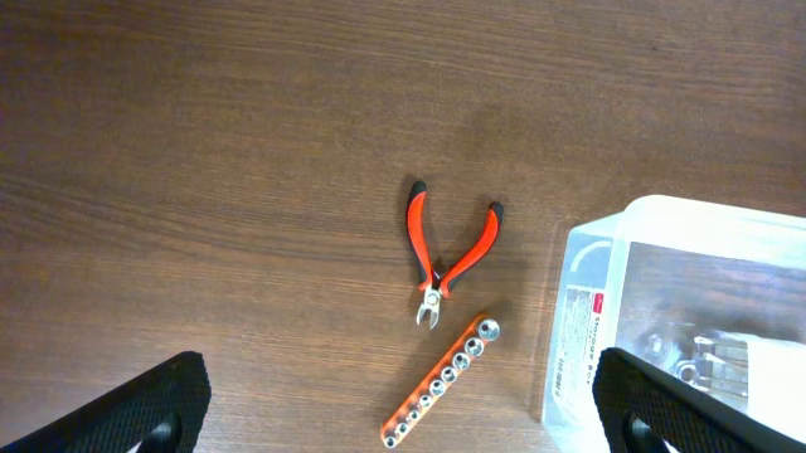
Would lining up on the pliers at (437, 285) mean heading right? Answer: Yes
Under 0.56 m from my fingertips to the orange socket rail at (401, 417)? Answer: Yes
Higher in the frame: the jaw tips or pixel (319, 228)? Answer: Pixel (319, 228) is higher in the frame.
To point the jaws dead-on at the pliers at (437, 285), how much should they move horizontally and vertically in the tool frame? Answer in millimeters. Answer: Aligning the claw with the pliers at (437, 285) in the gripper's own frame takes 26 mm to the right and 106 mm down.
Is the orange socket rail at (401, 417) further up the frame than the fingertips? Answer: No.
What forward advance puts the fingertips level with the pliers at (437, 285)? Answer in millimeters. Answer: Only counting the approach direction, the pliers at (437, 285) is forward of the fingertip plane by 192 mm.
